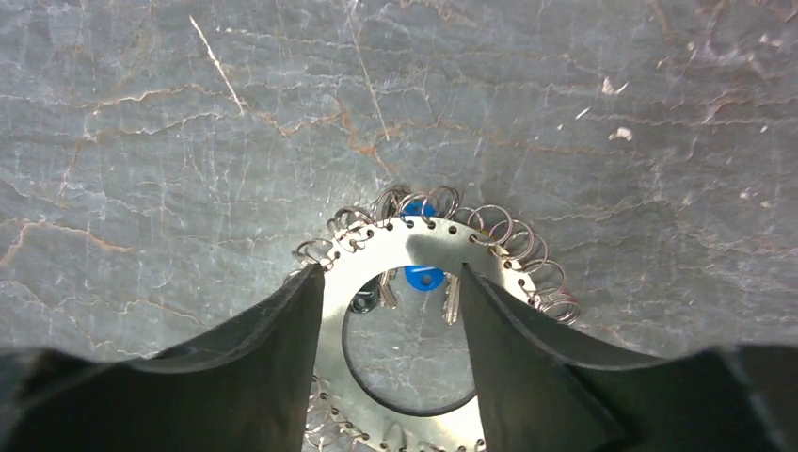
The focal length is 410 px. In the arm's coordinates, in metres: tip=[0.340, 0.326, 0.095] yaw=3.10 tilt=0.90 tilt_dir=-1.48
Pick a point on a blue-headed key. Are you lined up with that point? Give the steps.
Blue-headed key: pixel (424, 278)
Spot straight below the gripper: (416, 258)
Gap right in the picture ~ 0.005 m
Gap up in the picture ~ -0.011 m
Picture right, in the arm's axes = (cos(yaw), sin(yaw)) = (cos(3.10), sin(3.10)) = (-0.999, 0.042)
Picture up, in the arm's axes = (-sin(yaw), cos(yaw)) = (-0.042, -0.999)
Move = gap right * picture right + gap up * picture up = 0.005 * (-0.999, 0.042) + (-0.011) * (-0.042, -0.999) = (-0.005, 0.011) m
New position = tip + move = (0.340, 0.326) + (-0.005, 0.011) = (0.335, 0.337) m
Distance to move = sqrt((-0.005)**2 + 0.011**2) = 0.012 m
Lined up (within 0.02 m)? 0.012 < 0.02, so yes
